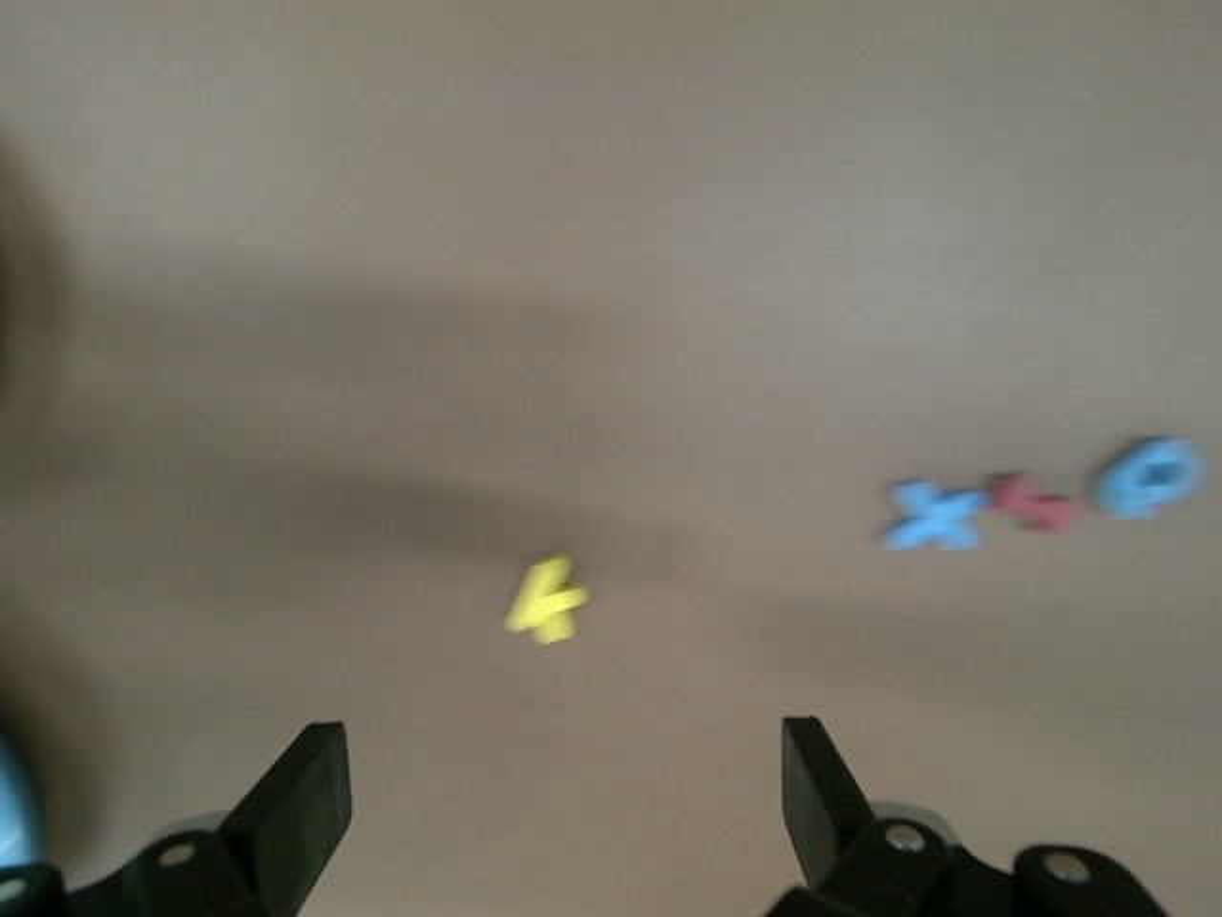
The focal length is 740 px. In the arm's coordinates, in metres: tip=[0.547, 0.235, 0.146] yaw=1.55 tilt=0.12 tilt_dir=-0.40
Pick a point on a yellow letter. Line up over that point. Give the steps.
Yellow letter: pixel (548, 600)
Where the gripper would land: (601, 522)
Gap right in the image: about -0.022 m
Gap up in the image: about -0.032 m
Image right, in the arm's axes = (cos(yaw), sin(yaw)) = (cos(1.55), sin(1.55)) = (0.021, 1.000)
Image up, in the arm's axes = (-sin(yaw), cos(yaw)) = (-1.000, 0.021)
Move = gap right * image right + gap up * image up = -0.022 * (0.021, 1.000) + (-0.032) * (-1.000, 0.021) = (0.032, -0.023) m
Goal = tip + move = (0.547, 0.235) + (0.032, -0.023) = (0.579, 0.212) m
Distance to move = sqrt(0.032^2 + (-0.023)^2) = 0.039 m
Lined up before moving (within 0.02 m)? 0.039 >= 0.02, so no
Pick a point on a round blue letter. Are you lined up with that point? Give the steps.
Round blue letter: pixel (1152, 478)
Where the gripper would land: (601, 522)
Gap right in the image: about 0.227 m
Gap up in the image: about 0.020 m
Image right, in the arm's axes = (cos(yaw), sin(yaw)) = (cos(1.55), sin(1.55)) = (0.021, 1.000)
Image up, in the arm's axes = (-sin(yaw), cos(yaw)) = (-1.000, 0.021)
Move = gap right * image right + gap up * image up = 0.227 * (0.021, 1.000) + 0.020 * (-1.000, 0.021) = (-0.015, 0.227) m
Goal = tip + move = (0.547, 0.235) + (-0.015, 0.227) = (0.532, 0.462) m
Distance to move = sqrt((-0.015)^2 + 0.227^2) = 0.227 m
Lined up (within 0.02 m)? 0.227 >= 0.02, so no
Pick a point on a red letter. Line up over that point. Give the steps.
Red letter: pixel (1037, 505)
Where the gripper would land: (601, 522)
Gap right in the image: about 0.182 m
Gap up in the image: about 0.008 m
Image right, in the arm's axes = (cos(yaw), sin(yaw)) = (cos(1.55), sin(1.55)) = (0.021, 1.000)
Image up, in the arm's axes = (-sin(yaw), cos(yaw)) = (-1.000, 0.021)
Move = gap right * image right + gap up * image up = 0.182 * (0.021, 1.000) + 0.008 * (-1.000, 0.021) = (-0.004, 0.182) m
Goal = tip + move = (0.547, 0.235) + (-0.004, 0.182) = (0.543, 0.417) m
Distance to move = sqrt((-0.004)^2 + 0.182^2) = 0.182 m
Lined up before moving (within 0.02 m)? 0.182 >= 0.02, so no
